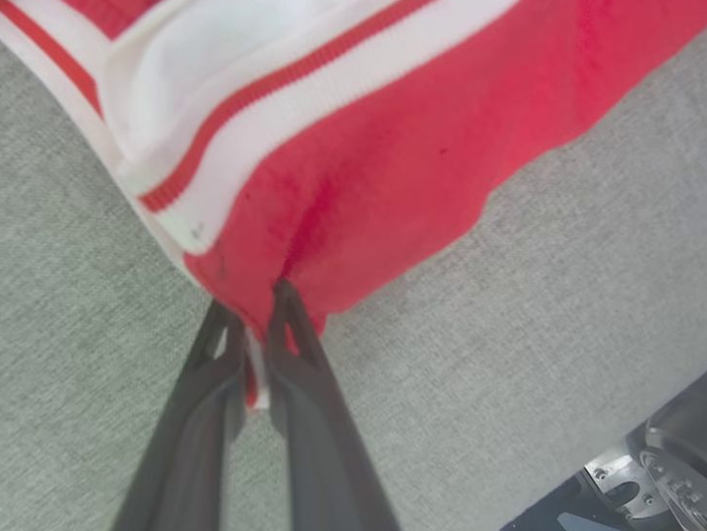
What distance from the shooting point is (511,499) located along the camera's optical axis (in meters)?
0.186

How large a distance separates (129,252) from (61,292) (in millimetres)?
22

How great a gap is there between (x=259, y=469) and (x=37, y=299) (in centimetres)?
8.4

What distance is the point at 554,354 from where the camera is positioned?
0.541 feet

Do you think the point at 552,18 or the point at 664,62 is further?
the point at 664,62

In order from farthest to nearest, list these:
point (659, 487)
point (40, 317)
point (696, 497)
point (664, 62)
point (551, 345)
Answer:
1. point (659, 487)
2. point (696, 497)
3. point (551, 345)
4. point (664, 62)
5. point (40, 317)

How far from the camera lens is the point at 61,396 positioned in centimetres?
12.2

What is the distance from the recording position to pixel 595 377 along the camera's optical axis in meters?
0.175

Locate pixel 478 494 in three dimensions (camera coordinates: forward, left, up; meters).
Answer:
(0.179, -0.045, -0.084)

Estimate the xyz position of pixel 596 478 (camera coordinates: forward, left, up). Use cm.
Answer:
(47.5, -22.8, -20.1)

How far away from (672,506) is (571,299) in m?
0.428

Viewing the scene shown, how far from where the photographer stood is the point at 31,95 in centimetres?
10.2

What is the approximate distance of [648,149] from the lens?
149 millimetres

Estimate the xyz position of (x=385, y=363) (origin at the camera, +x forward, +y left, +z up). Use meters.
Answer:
(0.147, -0.010, -0.030)

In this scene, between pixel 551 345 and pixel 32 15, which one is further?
pixel 551 345

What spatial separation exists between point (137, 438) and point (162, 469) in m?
0.086

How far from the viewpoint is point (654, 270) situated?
165mm

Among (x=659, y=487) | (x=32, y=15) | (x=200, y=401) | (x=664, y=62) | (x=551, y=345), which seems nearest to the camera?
(x=200, y=401)

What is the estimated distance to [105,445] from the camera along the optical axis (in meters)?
0.130

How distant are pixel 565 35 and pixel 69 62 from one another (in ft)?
0.386

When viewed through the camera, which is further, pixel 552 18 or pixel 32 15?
pixel 552 18

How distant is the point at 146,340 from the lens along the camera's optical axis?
12.4 centimetres
